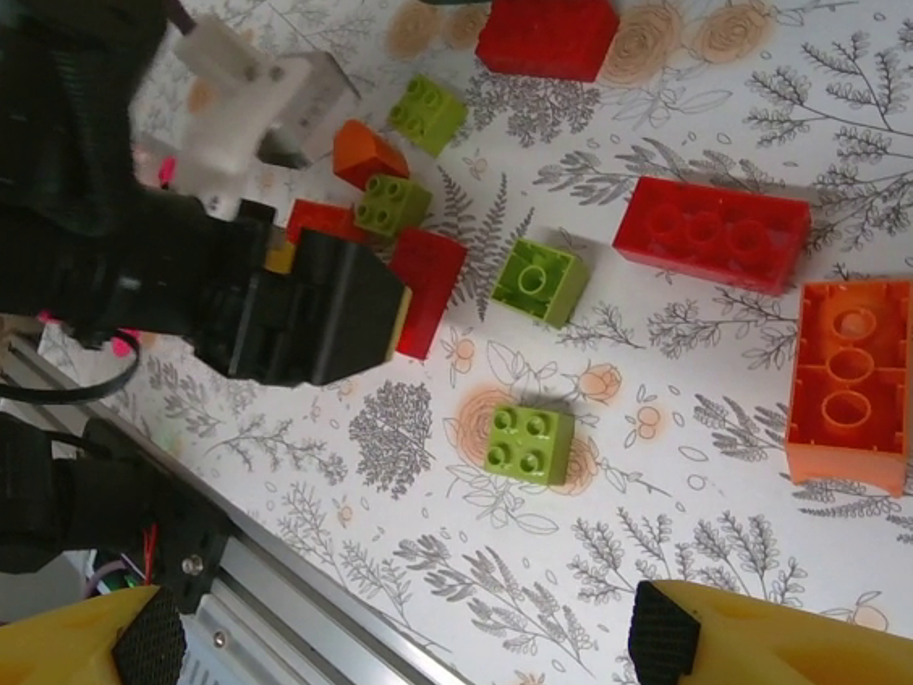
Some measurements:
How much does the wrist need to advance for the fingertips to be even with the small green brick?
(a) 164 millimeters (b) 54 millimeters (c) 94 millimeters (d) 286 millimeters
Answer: (a) 164 millimeters
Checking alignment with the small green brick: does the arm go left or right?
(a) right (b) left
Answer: (a) right
